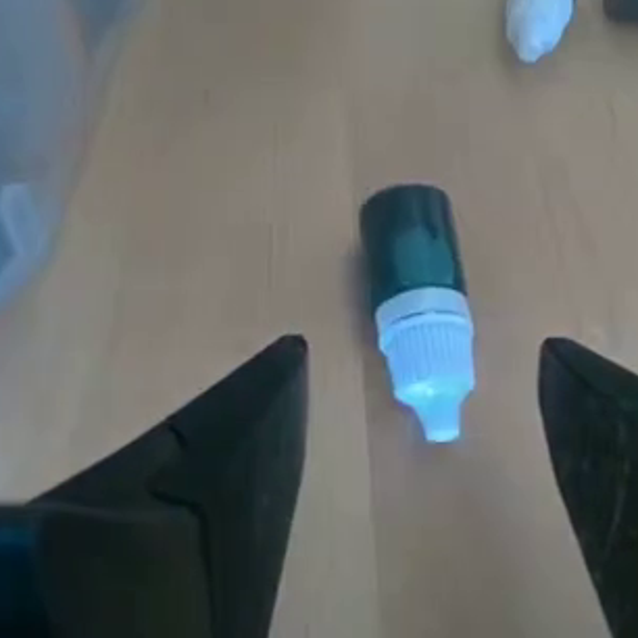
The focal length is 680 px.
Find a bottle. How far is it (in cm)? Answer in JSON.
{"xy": [418, 282], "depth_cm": 12.4}
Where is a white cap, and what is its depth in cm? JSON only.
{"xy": [538, 15], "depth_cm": 17.6}
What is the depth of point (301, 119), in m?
0.163
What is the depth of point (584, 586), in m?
0.115
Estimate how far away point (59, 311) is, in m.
0.128
